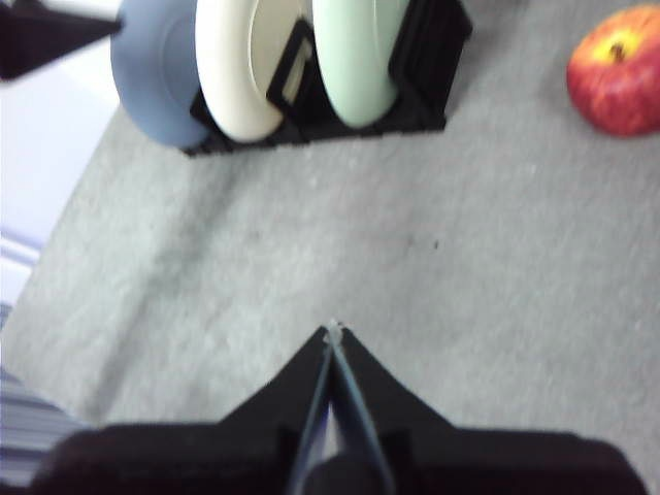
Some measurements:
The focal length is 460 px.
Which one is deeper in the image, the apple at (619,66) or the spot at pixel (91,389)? The spot at pixel (91,389)
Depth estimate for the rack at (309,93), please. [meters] Around 0.529m
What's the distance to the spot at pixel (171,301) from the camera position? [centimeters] Around 55.2cm
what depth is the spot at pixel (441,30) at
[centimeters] Around 41.1cm
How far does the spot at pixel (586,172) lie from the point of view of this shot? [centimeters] Around 32.6cm
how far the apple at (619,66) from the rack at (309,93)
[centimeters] Around 32.8cm
